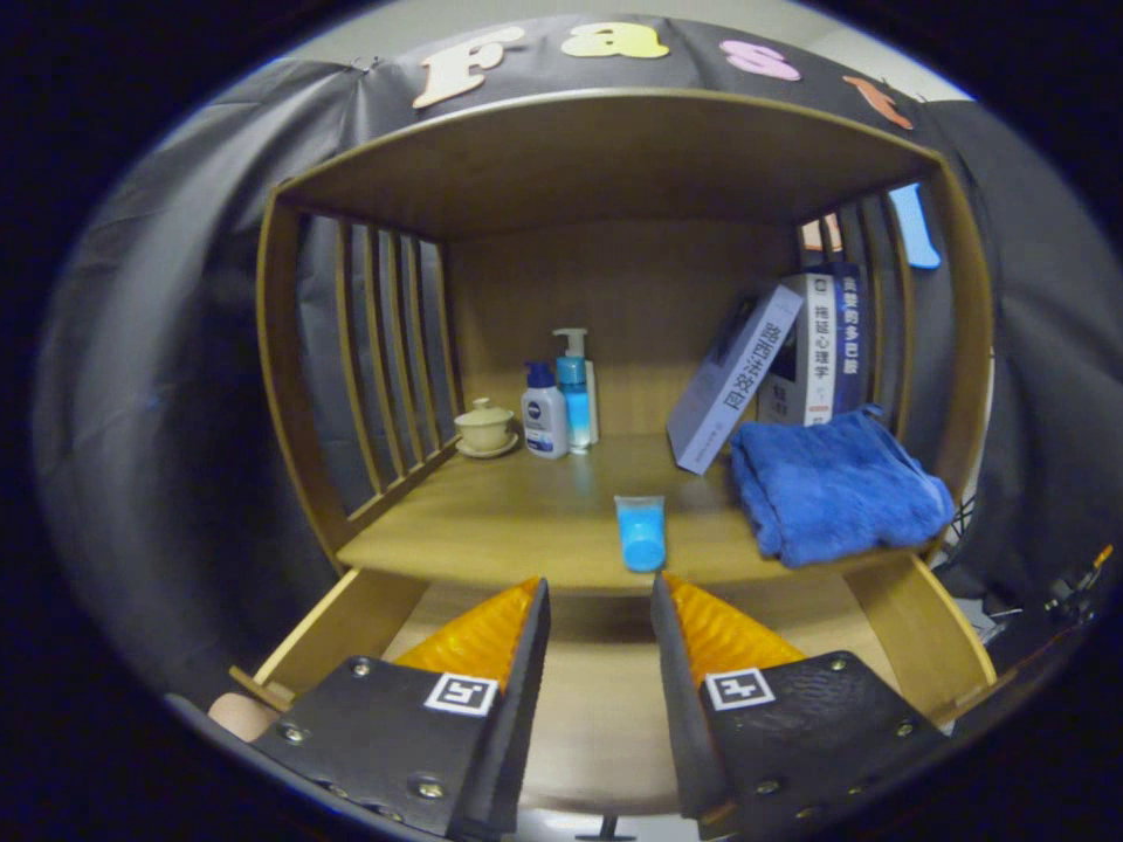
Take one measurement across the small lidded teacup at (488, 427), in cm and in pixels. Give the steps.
True span ≈ 8.3 cm
Opposite edges: (457, 434), (515, 422)
Span in the image = sqrt((515 - 457)^2 + (434 - 422)^2) = 59 px
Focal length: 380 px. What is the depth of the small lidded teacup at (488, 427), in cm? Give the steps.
Distance = focal length * true span / span in the image = 380 * 8.3 / 59 = 53.5 cm
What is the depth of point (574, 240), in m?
0.491
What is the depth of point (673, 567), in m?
0.268
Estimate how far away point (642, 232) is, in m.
0.479
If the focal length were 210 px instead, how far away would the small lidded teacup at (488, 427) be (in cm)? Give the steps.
Distance = focal length * true span / span in the image = 210 * 8.3 / 59 = 29.5 cm
